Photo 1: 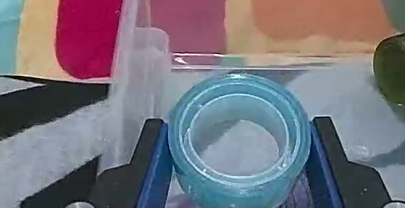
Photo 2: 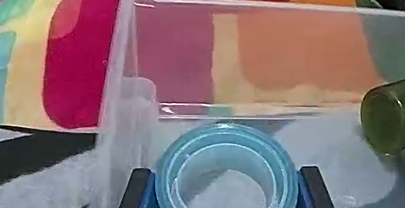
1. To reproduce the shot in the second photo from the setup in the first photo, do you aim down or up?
Up
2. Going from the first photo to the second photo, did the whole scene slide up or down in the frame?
Down
